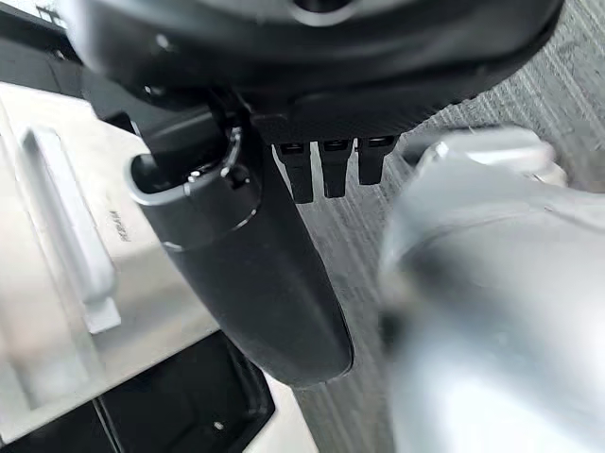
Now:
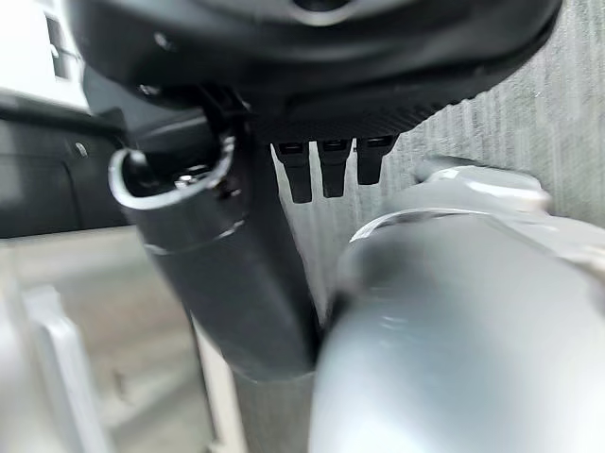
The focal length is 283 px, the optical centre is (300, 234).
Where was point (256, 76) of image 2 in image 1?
on the gripper
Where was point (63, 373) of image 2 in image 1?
[72, 157]
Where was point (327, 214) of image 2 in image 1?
hidden
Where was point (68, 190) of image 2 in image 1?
[68, 46]
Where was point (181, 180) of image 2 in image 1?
moved
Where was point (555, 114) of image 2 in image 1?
out of view
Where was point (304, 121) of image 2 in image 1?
on the gripper
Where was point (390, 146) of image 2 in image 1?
on the gripper
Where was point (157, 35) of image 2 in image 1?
on the gripper
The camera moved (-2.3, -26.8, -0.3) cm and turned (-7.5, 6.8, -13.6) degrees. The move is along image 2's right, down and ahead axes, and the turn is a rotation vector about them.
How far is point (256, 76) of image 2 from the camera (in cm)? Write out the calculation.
Match in image 1: it moves with the camera, so can't triangulate
Estimated depth ≈ 4.8 cm
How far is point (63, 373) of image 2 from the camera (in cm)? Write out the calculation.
Match in image 1: (72, 157)
Lens distortion: small
Without the rotation = (72, 157) rotated by (7.5, -6.8, 13.6) degrees = (28, 38)
Parallax in y = 38 − 373 = -335 px
Pixels from centre = 38 − 234 = -196 px
Depth = (focal length × move down − pixels from centre × move ahead) ÷ parallax = (283 × (-26.8) − (-196) × (-0.3)) ÷ (-335) = (-7584.4 − 58.8) ÷ (-335) = -7643.2 ÷ (-335) = 22.8 cm
